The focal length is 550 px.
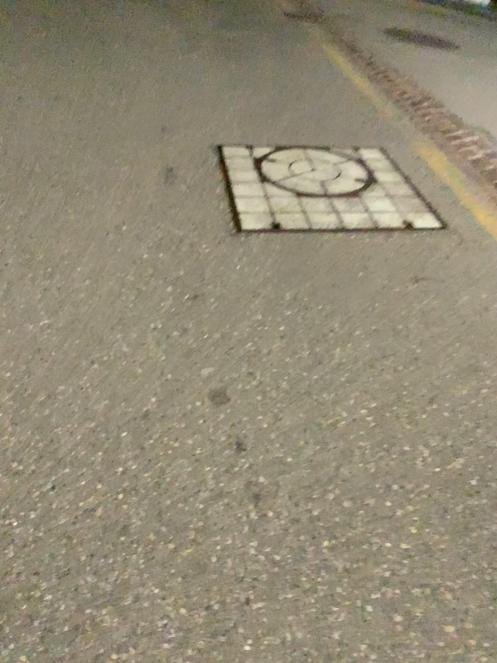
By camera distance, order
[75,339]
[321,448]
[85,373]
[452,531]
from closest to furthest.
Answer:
[452,531] < [321,448] < [85,373] < [75,339]

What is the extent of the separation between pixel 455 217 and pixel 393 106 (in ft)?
6.50

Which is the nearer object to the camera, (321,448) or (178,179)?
(321,448)

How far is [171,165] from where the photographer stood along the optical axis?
331 cm

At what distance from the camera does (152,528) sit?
4.81 ft

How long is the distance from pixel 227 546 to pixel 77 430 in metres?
0.60

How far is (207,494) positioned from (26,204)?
6.35 feet

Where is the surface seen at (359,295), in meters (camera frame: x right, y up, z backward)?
(0.49, 0.13, -2.40)

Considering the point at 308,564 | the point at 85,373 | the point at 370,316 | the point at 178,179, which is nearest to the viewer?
the point at 308,564

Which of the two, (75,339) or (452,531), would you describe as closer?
(452,531)

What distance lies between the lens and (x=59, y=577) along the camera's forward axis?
53.0 inches

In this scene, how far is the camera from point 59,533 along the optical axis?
1432 mm

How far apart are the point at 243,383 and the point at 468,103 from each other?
3.90 meters

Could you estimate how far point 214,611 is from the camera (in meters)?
1.31

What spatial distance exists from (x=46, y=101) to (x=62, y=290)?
8.35ft

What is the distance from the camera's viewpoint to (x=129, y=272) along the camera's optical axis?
2.40 meters

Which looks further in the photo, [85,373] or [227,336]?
[227,336]

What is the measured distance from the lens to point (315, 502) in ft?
5.16

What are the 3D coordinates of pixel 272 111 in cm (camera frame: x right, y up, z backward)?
(19, 167, -432)

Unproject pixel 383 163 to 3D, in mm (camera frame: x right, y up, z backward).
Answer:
(881, 1047, -3578)

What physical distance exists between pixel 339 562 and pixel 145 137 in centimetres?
305

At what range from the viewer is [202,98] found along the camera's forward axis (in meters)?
4.46

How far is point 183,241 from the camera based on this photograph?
8.66 ft
